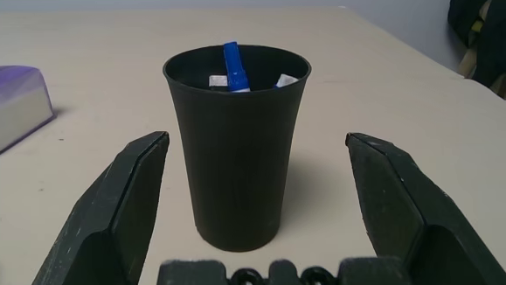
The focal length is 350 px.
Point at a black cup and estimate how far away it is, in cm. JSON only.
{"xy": [235, 159], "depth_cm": 18.2}
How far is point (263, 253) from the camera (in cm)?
21.3
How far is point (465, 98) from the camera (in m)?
0.42
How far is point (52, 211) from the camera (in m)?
0.25
